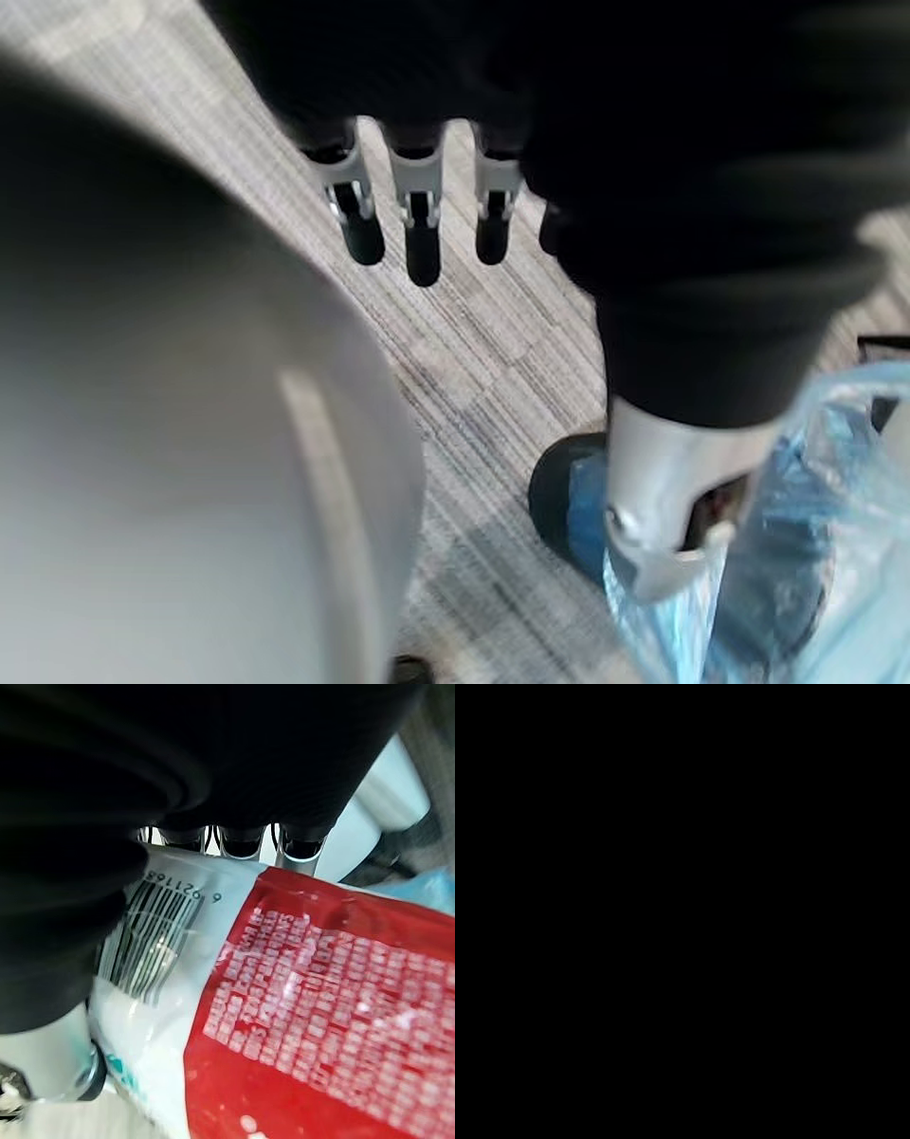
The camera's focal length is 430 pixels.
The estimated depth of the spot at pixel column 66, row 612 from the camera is 10.6 cm.
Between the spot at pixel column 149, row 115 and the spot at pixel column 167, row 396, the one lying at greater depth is the spot at pixel column 149, row 115.
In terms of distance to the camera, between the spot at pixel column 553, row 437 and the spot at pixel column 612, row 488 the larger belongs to the spot at pixel column 553, row 437.
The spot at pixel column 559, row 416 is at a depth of 59.9 cm.
